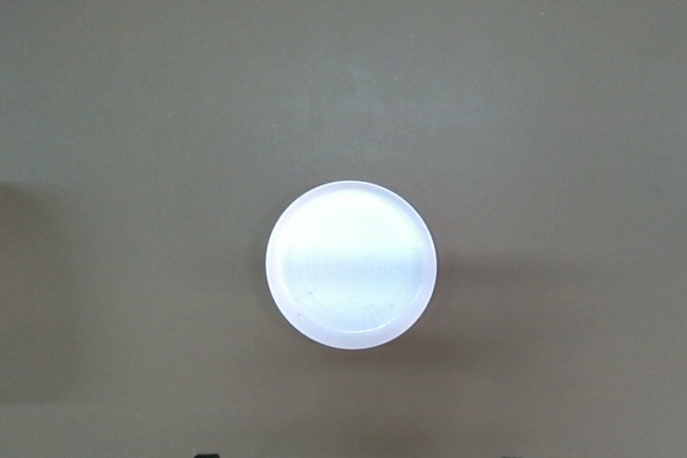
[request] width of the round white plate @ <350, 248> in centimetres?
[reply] 18.5
